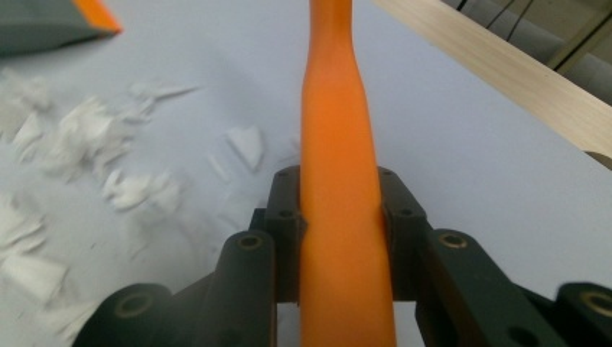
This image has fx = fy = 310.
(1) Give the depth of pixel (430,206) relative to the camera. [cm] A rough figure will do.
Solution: Approximately 17 centimetres.
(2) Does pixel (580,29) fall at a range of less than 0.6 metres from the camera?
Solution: No.
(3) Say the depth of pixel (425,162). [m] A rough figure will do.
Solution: Approximately 0.18 metres.
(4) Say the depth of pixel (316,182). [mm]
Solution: Approximately 82 millimetres.
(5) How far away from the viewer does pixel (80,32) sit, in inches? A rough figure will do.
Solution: Approximately 8 inches.
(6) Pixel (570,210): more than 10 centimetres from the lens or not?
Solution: Yes.
